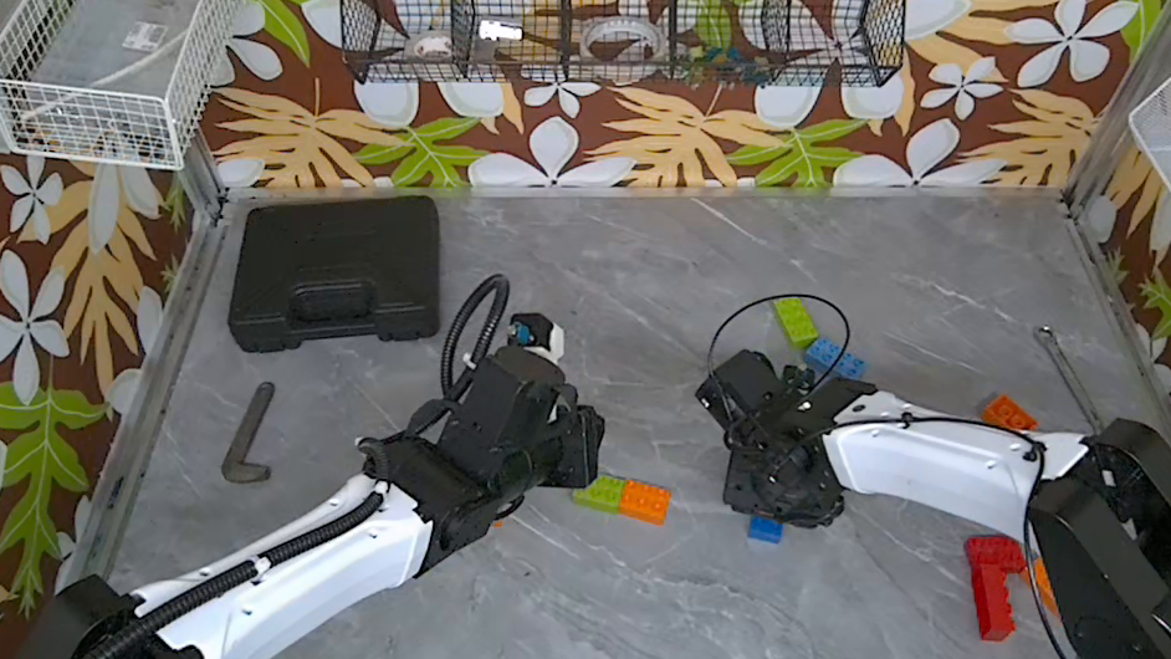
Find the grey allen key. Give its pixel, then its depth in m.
(236, 464), 0.972 m
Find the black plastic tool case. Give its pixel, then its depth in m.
(366, 272), 1.071 m
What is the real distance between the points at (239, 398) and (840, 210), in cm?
79.1
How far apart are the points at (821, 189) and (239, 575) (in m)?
0.984
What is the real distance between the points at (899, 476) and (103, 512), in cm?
84.4
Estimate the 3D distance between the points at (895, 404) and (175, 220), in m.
0.958
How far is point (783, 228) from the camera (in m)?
1.199
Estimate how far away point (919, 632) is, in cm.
87.3
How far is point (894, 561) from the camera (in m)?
0.918
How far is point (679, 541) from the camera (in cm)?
92.7
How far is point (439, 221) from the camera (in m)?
1.172
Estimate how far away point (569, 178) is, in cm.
124.9
